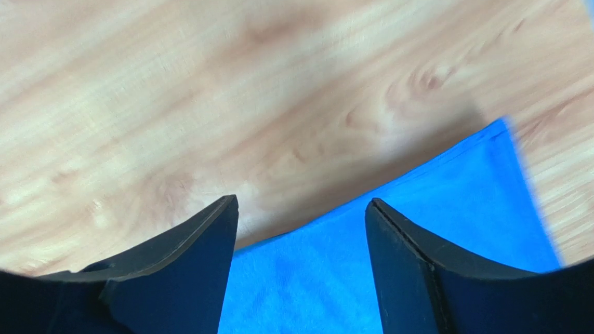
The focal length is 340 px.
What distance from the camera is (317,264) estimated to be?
19.7 centimetres

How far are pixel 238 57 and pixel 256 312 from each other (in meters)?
0.15

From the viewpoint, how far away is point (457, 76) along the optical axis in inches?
6.89

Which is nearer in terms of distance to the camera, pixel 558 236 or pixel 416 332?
pixel 416 332

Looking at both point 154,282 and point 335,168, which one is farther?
point 335,168

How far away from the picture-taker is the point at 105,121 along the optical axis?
0.19m

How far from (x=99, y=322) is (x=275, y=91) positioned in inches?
5.72

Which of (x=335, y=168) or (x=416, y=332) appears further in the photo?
(x=335, y=168)

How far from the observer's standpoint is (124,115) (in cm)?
19.0

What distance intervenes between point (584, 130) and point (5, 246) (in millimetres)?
343

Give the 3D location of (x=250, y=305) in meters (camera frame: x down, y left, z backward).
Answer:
(0.084, 0.028, -0.204)

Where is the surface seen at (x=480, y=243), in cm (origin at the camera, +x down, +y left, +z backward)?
(4.3, -10.4, -18.8)

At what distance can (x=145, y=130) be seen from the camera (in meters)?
0.19

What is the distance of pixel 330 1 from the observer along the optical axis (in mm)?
174

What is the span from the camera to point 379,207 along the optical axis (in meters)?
0.13

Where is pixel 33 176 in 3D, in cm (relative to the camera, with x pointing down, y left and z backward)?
(0.6, 15.8, -20.0)

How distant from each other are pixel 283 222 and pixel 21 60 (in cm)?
17.5

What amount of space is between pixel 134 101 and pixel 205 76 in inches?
1.72

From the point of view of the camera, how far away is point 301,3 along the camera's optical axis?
17.5cm

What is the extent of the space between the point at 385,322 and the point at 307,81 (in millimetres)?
122

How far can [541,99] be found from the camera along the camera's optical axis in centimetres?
17.4
